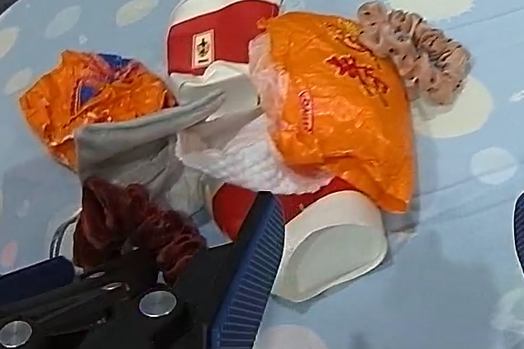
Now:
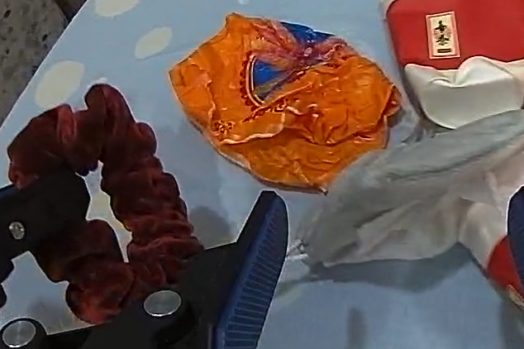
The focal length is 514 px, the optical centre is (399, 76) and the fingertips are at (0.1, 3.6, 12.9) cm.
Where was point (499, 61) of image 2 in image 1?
[239, 64]
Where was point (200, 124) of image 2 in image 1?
[39, 136]
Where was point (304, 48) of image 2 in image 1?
[114, 72]
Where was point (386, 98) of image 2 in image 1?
[162, 102]
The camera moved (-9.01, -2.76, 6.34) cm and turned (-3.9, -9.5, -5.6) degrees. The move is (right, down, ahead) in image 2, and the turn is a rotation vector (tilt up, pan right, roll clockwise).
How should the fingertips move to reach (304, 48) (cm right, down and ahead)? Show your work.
Match in image 1: (114, 72)
Lens distortion: too large to triangulate
Depth by eye ≈ 29.1 cm
Right of the camera = (x - centre x) · depth / focal length = (304 - 399) · 29.1 / 514 = -5.4 cm
Down from the camera = (y - centre y) · depth / focal length = (48 - 76) · 29.1 / 514 = -1.6 cm
From the fingertips = (right, down, depth) - fingertips = (-5.4, -1.6, 29.1) - (0.1, 3.6, 12.9) = (-5.5, -5.2, 16.2) cm
If I closed now, would that point be between the fingertips? no
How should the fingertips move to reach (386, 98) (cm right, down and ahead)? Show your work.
Match in image 1: (162, 102)
Lens distortion: too large to triangulate
Depth by eye ≈ 25.6 cm
Right of the camera = (x - centre x) · depth / focal length = (386 - 399) · 25.6 / 514 = -0.6 cm
Down from the camera = (y - centre y) · depth / focal length = (98 - 76) · 25.6 / 514 = 1.1 cm
From the fingertips = (right, down, depth) - fingertips = (-0.6, 1.1, 25.6) - (0.1, 3.6, 12.9) = (-0.7, -2.5, 12.7) cm
If I closed now, would that point be between the fingertips? no
